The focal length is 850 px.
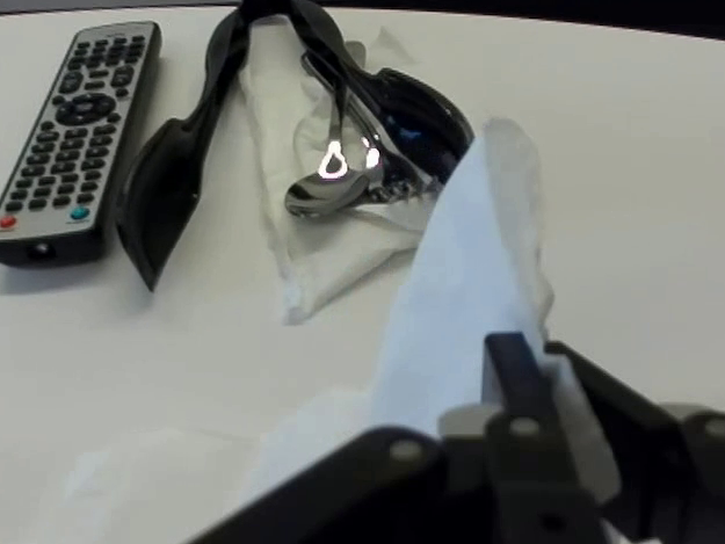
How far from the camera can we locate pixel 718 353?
299 millimetres

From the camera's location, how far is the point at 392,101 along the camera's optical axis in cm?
38.0

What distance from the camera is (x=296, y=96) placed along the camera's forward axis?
1.470 feet

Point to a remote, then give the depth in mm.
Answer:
(70,144), 413 mm

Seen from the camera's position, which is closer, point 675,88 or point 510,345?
point 510,345

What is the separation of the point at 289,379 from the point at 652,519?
21.2 centimetres

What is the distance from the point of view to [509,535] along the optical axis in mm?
94

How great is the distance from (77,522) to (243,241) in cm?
14.4

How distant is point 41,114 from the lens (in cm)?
44.4

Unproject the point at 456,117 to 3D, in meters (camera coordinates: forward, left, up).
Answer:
(0.351, -0.039, 0.063)

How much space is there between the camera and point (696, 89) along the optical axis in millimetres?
433

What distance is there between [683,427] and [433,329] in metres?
0.07

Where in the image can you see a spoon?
[326, 190]

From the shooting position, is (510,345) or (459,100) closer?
(510,345)

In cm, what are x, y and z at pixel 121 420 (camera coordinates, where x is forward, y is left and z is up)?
(30.3, 8.6, -5.3)

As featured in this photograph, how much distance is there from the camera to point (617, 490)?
0.12m

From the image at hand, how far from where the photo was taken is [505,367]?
152 mm

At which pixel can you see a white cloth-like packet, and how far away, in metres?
(326,265), 0.349 metres

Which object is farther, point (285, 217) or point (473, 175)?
point (285, 217)

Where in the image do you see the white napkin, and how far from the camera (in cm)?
(458, 283), 18.8 cm

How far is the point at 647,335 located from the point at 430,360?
0.15m
